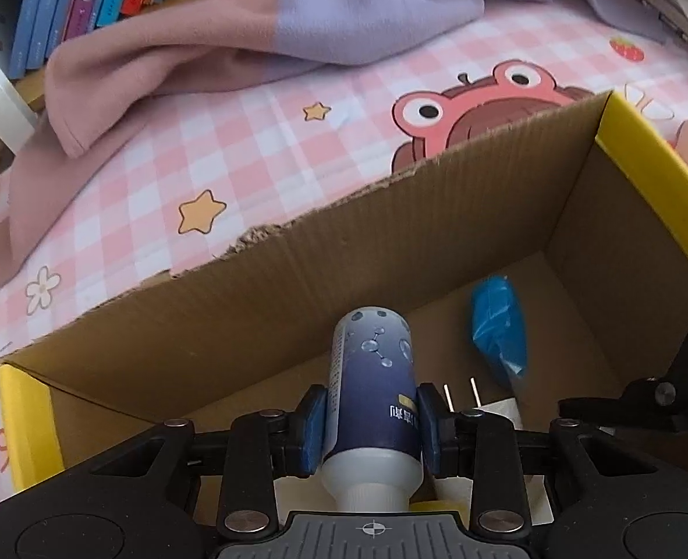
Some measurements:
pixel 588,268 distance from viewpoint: 182 mm
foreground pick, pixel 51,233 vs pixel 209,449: pixel 209,449
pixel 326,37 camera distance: 272 mm
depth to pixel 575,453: 72 mm
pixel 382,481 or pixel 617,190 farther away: pixel 617,190
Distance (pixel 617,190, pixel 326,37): 224 mm
